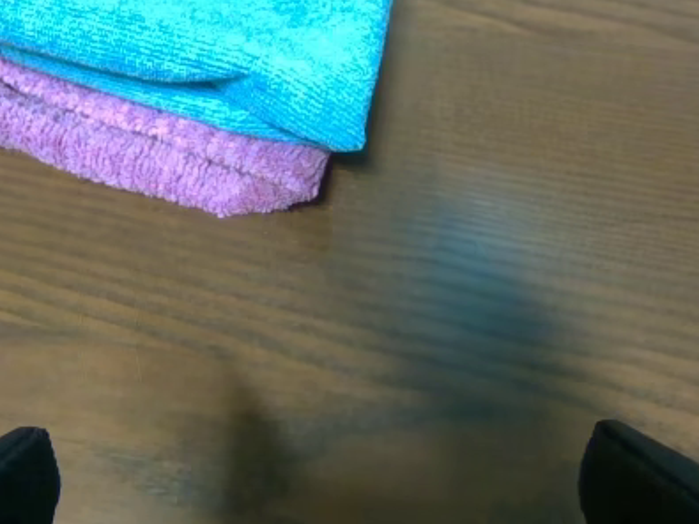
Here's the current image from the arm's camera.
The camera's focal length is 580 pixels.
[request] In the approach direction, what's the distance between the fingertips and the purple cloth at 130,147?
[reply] 5.5 in
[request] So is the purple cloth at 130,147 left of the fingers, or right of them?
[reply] Left
